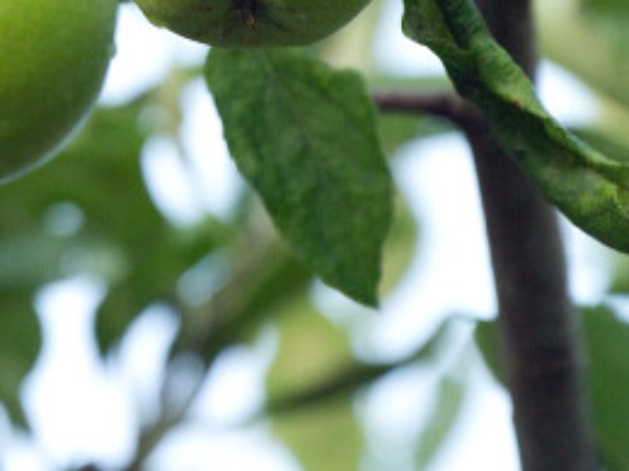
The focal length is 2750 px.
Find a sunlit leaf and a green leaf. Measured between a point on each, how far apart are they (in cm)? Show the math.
Sunlit leaf: at (310, 160), depth ≈ 64.9 cm
Green leaf: at (523, 114), depth ≈ 53.8 cm
Gap in the image plane ≈ 3.9 cm
Depth gap = 64.9 - 53.8 = 11.1 cm
Distance = √(gap in the image plane² + depth gap²) = √(3.9² + 11.1²) = 11.8 cm
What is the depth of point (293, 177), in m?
0.65
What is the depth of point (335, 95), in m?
0.65
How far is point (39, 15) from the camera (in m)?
0.63
